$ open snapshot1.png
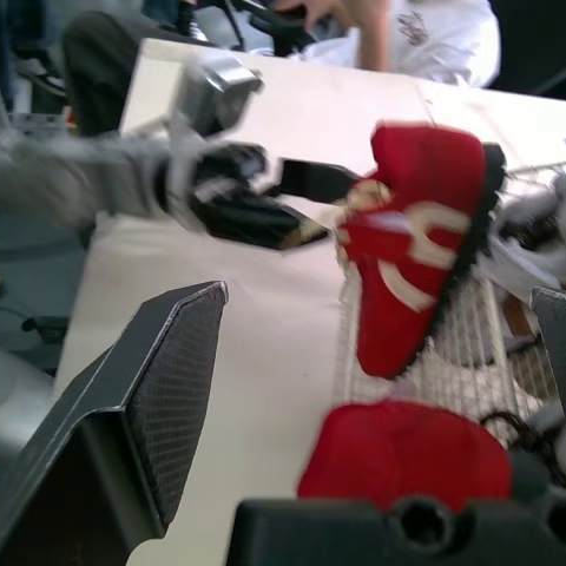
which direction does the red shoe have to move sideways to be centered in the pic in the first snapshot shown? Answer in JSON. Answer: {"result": "left"}
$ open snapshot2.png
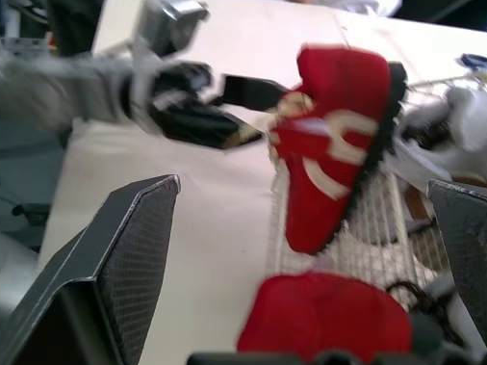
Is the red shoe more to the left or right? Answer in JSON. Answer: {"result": "right"}
